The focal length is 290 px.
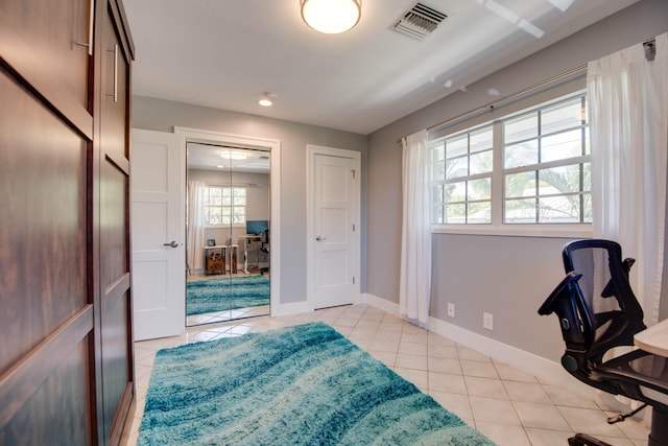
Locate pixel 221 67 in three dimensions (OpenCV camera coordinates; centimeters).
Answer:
(-93, -128, 241)

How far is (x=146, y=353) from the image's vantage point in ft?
8.31

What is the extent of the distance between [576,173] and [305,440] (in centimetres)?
244

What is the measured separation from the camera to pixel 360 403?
181 centimetres

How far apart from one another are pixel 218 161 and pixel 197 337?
1.92 m

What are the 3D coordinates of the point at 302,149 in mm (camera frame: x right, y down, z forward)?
(-406, -931, 3717)

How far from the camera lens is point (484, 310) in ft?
8.38

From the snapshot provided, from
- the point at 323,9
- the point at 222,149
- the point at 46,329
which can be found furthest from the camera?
the point at 222,149

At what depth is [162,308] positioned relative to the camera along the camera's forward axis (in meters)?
2.90

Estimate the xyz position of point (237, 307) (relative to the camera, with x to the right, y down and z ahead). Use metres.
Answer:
(-1.17, 1.03, 3.55)

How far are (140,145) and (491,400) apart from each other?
3.58 metres

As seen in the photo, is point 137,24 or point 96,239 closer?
point 96,239

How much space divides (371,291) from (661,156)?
310 cm

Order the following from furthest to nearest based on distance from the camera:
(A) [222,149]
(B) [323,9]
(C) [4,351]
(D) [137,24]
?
(A) [222,149], (D) [137,24], (B) [323,9], (C) [4,351]

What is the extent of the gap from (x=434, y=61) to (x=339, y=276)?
2.72 meters

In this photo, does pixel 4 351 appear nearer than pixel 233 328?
Yes

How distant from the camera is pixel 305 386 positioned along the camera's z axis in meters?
2.00

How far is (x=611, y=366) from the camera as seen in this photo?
1220 millimetres

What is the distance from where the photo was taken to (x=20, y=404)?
553mm

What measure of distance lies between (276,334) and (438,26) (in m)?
2.89

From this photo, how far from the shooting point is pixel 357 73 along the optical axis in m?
2.52

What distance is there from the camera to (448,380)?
212 centimetres

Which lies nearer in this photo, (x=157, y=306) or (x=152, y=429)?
(x=152, y=429)
